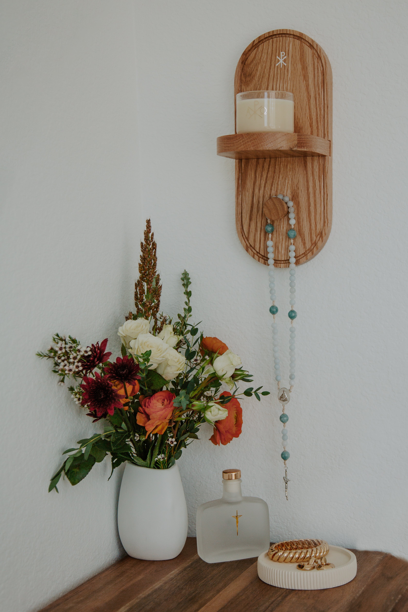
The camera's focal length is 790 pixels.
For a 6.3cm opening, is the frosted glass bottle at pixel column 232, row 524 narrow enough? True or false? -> false
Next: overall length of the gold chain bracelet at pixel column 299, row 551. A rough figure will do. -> roughly 8cm
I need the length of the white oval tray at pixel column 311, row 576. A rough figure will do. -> roughly 12cm
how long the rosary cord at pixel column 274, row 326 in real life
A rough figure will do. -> roughly 41cm
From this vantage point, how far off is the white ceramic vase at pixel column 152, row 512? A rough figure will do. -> roughly 105cm
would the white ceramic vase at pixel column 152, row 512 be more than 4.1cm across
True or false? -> true
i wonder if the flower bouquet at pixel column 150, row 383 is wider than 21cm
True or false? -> true
